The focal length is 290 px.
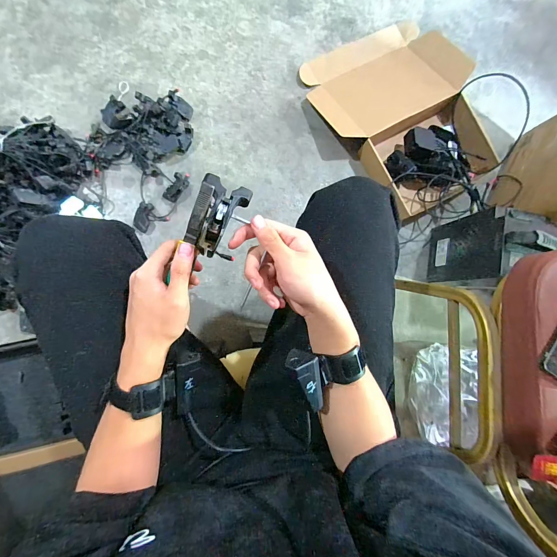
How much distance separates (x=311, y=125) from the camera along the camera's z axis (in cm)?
88.0

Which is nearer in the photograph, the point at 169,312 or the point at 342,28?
the point at 169,312

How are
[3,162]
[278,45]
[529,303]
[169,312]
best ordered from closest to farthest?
[169,312]
[529,303]
[3,162]
[278,45]

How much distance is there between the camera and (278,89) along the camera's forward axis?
2.800 feet

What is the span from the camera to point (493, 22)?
85.4 cm

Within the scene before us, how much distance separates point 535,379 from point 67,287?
1100mm

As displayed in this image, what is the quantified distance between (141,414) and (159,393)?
0.03 metres

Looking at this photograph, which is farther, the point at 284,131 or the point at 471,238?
the point at 284,131

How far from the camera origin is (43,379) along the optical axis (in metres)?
0.81

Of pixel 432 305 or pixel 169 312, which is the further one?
pixel 432 305

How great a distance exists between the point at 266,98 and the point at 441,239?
0.68m

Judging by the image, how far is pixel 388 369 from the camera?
1.303 feet

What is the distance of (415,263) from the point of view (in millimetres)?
924

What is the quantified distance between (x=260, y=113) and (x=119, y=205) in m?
0.50

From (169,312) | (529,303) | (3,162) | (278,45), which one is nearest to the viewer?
(169,312)

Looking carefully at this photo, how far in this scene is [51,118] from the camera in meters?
0.78

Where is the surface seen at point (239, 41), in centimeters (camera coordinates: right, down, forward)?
(-11.3, -68.0, 82.4)

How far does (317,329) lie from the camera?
0.31 metres

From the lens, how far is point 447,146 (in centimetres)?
87.5

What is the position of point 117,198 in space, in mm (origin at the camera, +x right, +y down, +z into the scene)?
(-476, -237, 846)

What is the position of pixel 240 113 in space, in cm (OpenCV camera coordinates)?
(-11.2, -48.9, 85.2)

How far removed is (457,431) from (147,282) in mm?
591

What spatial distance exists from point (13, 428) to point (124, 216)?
0.63 meters
